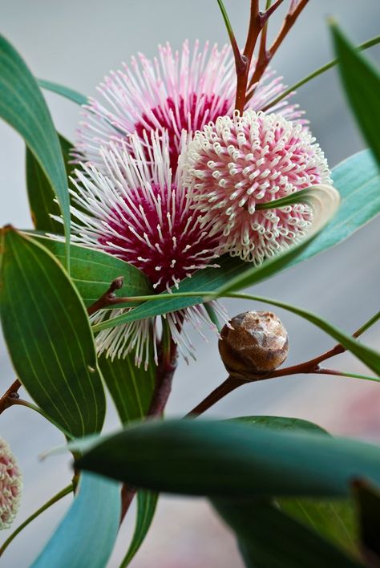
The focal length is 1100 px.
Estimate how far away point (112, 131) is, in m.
0.346
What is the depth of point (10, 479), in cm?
32.0
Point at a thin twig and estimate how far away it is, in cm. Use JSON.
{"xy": [157, 397], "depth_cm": 34.8}
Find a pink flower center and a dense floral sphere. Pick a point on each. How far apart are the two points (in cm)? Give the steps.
Pink flower center: at (158, 236), depth ≈ 31.2 cm
Dense floral sphere: at (143, 233), depth ≈ 31.1 cm
Gap across the image ≈ 0.4 cm
Depth gap = 31.2 - 31.1 = 0.1 cm
Straight-line distance = √(gap across the image² + depth gap²) = √(0.4² + 0.1²) = 0.4 cm
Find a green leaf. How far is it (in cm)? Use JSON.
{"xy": [233, 267], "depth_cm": 31.4}
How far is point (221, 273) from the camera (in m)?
0.313
